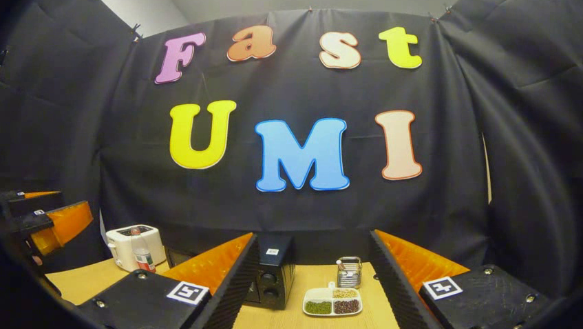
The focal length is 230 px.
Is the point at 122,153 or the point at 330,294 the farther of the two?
the point at 122,153

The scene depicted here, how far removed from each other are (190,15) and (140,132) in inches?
81.32

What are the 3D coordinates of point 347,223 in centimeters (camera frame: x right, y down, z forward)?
(18.5, 23.2, 71.1)

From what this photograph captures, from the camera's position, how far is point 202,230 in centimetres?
79.1

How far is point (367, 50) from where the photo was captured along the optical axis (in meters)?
0.743

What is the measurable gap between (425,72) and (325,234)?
81.7cm

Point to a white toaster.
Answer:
(123,250)

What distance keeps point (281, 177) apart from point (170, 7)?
8.316 ft

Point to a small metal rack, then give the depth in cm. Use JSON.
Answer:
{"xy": [350, 270], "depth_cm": 55.1}

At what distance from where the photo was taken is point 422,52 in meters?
0.711

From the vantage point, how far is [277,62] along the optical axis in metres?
0.781

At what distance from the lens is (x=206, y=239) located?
0.787 m

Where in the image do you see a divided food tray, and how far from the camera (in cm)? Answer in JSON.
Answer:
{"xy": [334, 301], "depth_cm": 47.1}

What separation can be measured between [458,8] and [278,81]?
962mm

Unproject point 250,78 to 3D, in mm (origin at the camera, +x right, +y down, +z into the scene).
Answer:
(-165, -373, 792)

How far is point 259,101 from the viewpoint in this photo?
0.777 metres

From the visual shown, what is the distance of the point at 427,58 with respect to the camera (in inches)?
27.78

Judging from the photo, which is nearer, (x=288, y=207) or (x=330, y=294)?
(x=330, y=294)

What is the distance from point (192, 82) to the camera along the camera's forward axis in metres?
0.842

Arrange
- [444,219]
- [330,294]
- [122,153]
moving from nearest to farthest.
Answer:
1. [330,294]
2. [444,219]
3. [122,153]
